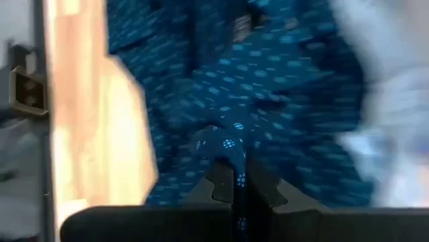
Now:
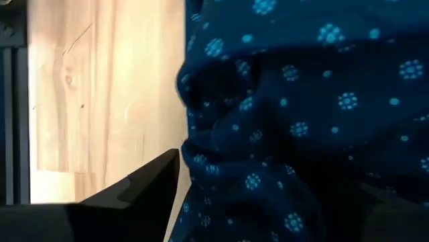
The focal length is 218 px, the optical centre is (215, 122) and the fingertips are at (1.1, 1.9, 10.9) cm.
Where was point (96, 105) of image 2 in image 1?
[99, 159]
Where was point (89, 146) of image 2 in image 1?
[96, 182]
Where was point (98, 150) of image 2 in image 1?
[102, 183]
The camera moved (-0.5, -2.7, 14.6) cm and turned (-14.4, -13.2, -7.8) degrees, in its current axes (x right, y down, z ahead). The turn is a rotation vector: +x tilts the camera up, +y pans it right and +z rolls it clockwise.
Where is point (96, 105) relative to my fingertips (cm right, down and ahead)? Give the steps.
Same point in image 1: (99, 159)
Lens distortion: small
Without the rotation = (99, 159) rotated by (14.4, 13.2, 7.8) degrees = (158, 92)
Disparity in x = 158 - 96 = 62 px
Pixels from centre = 158 - 215 = -57 px
Depth = (focal length * move right - pixels from centre * move ahead) / disparity = (218 * (-0.5) - (-57) * 14.6) / 62 = (-109 - (-832.2)) / 62 = 723.2 / 62 = 11.7 cm
Right of the camera = (x - centre x) * depth / focal length = (96 - 215) * 11.7 / 218 = -6.4 cm
Down from the camera = (y - centre y) * depth / focal length = (105 - 122) * 11.7 / 218 = -0.9 cm
Offset = (right, down, depth) - fingertips = (-6.4, -0.9, 11.7) - (1.1, 1.9, 10.9) = (-7.5, -2.8, 0.8) cm
Is that point where the fingertips would close? no
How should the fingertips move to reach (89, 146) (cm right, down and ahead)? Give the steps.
Same point in image 1: (96, 182)
Lens distortion: small
Without the rotation = (96, 182) rotated by (14.4, 13.2, 7.8) degrees = (154, 111)
Disparity in x = 154 - 89 = 65 px
Pixels from centre = 154 - 215 = -61 px
Depth = (focal length * move right - pixels from centre * move ahead) / disparity = (218 * (-0.5) - (-61) * 14.6) / 65 = (-109 - (-890.6)) / 65 = 781.6 / 65 = 12.0 cm
Right of the camera = (x - centre x) * depth / focal length = (89 - 215) * 12.0 / 218 = -6.9 cm
Down from the camera = (y - centre y) * depth / focal length = (146 - 122) * 12.0 / 218 = 1.3 cm
Offset = (right, down, depth) - fingertips = (-6.9, 1.3, 12.0) - (1.1, 1.9, 10.9) = (-8.0, -0.6, 1.1) cm
Is that point where the fingertips would close? no
